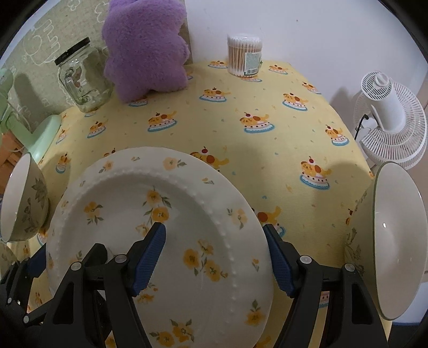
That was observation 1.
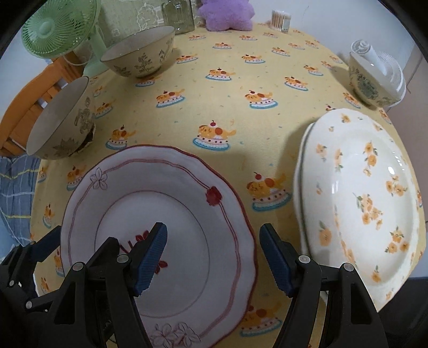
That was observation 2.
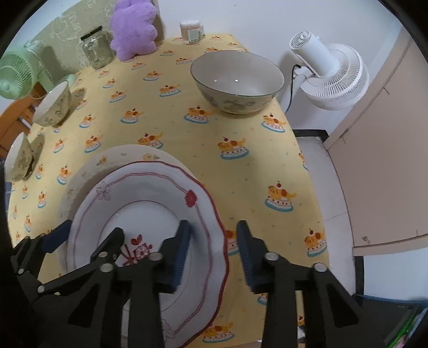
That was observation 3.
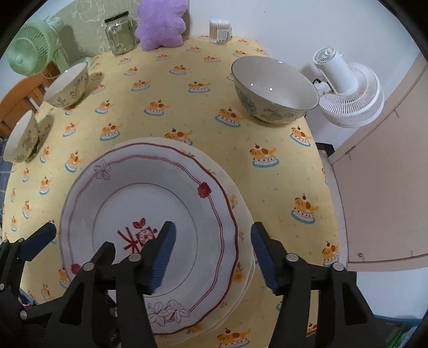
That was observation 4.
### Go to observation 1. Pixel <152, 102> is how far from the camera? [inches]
8.3 inches

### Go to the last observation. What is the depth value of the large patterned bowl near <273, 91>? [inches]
8.7 inches

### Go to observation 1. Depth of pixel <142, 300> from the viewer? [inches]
4.0 inches

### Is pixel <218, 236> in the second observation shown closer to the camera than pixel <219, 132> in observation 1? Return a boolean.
True

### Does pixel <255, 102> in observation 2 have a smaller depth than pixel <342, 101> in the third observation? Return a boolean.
True

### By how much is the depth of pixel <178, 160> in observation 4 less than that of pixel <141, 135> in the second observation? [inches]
1.1 inches

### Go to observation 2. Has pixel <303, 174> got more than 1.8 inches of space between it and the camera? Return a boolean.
True

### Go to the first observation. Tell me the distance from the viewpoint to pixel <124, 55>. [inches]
5.9 inches

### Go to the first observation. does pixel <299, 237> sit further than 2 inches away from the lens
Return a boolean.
True

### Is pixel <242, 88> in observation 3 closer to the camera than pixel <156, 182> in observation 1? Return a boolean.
False

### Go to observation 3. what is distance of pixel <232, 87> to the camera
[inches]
8.9 inches

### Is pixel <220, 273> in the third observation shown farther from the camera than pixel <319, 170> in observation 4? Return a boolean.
False

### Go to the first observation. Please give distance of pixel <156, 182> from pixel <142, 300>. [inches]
4.0 inches

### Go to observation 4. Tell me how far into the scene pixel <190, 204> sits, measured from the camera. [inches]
5.7 inches

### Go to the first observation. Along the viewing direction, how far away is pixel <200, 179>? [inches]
4.6 inches

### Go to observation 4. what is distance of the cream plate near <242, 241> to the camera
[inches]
5.1 inches

